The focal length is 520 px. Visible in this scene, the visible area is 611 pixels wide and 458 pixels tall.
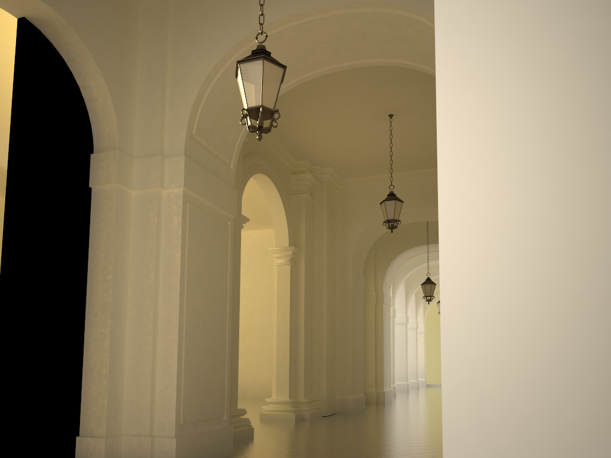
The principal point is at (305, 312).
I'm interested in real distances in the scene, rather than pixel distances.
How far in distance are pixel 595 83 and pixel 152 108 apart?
22.3ft

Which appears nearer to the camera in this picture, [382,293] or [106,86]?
[106,86]

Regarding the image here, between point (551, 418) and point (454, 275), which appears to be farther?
point (454, 275)

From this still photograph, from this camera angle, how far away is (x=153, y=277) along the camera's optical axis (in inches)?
261

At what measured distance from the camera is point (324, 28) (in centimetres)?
671

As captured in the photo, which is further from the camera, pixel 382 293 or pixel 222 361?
pixel 382 293

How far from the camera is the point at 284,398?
503 inches

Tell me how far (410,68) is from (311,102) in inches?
83.8

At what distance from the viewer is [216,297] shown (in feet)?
24.5

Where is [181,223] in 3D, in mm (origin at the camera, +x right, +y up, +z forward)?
(-1581, 1129, 6672)

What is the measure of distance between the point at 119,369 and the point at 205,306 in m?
1.40

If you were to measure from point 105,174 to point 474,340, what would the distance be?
6.49 m

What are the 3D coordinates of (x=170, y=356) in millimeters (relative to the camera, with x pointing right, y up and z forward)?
(-1690, -551, 6536)

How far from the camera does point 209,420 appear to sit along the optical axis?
724 centimetres

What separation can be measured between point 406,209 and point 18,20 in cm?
1043

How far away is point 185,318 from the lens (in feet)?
22.0

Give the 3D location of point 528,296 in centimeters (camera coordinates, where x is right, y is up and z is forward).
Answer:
(44, 3, 102)

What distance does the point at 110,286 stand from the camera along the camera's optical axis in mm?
6462

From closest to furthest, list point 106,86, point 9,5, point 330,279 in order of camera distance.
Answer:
1. point 9,5
2. point 106,86
3. point 330,279

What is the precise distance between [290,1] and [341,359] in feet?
31.8

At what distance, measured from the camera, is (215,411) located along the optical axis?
289 inches

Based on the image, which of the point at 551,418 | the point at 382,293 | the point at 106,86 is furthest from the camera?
the point at 382,293

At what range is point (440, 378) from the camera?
129ft
